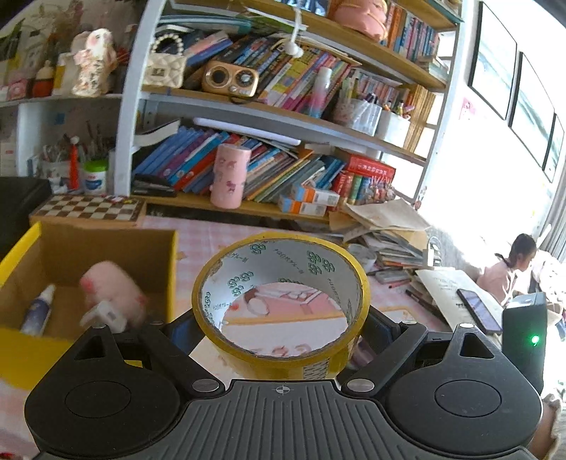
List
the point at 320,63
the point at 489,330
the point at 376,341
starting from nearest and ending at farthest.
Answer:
the point at 376,341, the point at 489,330, the point at 320,63

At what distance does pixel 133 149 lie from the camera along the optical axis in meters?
0.56

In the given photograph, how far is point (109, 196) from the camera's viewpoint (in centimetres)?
54.7

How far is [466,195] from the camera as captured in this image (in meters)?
1.25

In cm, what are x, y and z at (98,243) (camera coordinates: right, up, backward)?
(-26.6, 0.0, -31.1)

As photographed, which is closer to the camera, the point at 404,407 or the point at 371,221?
the point at 404,407

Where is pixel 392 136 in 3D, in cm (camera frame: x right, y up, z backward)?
(33.0, 32.5, -70.9)

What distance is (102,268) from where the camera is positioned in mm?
287

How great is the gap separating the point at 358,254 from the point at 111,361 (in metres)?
0.62

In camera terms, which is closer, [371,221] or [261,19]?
[261,19]

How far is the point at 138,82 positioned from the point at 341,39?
0.55 meters

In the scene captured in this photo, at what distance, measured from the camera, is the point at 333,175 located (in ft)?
2.70

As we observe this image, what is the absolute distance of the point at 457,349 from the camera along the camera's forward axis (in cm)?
6.7

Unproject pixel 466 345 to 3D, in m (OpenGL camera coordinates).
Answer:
(0.067, -0.038, -0.075)

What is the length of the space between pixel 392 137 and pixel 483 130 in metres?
1.00

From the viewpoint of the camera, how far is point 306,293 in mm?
504

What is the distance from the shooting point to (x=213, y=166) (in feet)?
2.28

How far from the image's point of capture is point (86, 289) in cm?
25.7

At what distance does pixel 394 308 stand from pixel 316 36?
73.9 centimetres

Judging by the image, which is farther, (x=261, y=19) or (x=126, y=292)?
(x=261, y=19)

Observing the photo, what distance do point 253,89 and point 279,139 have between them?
0.17 metres

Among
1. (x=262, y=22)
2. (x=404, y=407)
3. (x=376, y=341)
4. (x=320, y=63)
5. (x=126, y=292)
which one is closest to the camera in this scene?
(x=404, y=407)

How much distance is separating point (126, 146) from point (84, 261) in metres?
0.34
